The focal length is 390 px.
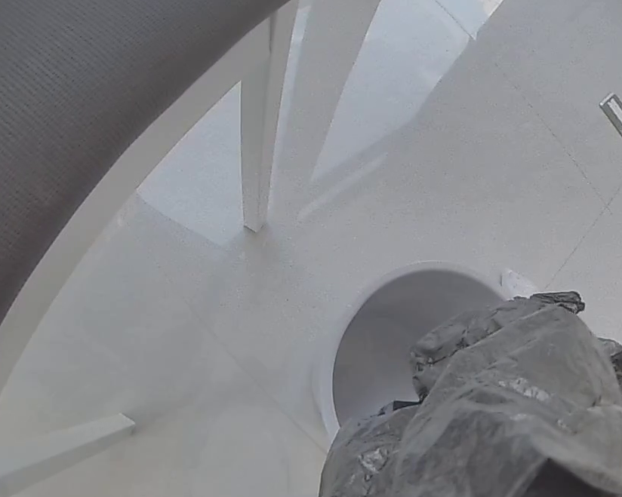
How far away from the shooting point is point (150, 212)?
0.578 meters

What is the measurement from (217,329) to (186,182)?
0.222 meters

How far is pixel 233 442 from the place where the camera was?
500 millimetres

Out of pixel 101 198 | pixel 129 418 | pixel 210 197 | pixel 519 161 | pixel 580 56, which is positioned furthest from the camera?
pixel 580 56

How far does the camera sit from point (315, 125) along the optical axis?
2.171 ft

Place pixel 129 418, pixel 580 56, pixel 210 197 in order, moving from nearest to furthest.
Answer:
pixel 129 418 → pixel 210 197 → pixel 580 56

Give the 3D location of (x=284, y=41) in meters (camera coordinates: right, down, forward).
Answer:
(-0.024, -0.140, 0.258)

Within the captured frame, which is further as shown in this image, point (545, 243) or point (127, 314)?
point (545, 243)

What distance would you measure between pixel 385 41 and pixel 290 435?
736 mm

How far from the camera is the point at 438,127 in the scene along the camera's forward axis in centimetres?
70.5

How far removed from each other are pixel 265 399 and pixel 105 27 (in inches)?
18.88

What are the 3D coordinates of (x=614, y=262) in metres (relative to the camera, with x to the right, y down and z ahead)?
(0.664, 0.019, 0.695)

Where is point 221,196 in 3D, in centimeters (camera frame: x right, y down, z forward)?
(-13.5, -7.7, 60.1)

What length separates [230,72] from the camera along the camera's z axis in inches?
8.83

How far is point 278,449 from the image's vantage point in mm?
504

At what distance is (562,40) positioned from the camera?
2.919 ft

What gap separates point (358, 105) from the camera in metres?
0.689

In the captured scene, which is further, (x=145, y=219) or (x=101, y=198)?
(x=145, y=219)

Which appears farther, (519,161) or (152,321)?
(519,161)

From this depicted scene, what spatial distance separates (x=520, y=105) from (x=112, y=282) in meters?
0.847

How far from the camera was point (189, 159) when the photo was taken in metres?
0.610

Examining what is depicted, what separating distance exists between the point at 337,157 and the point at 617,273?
0.655m

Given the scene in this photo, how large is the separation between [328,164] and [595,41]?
1022mm
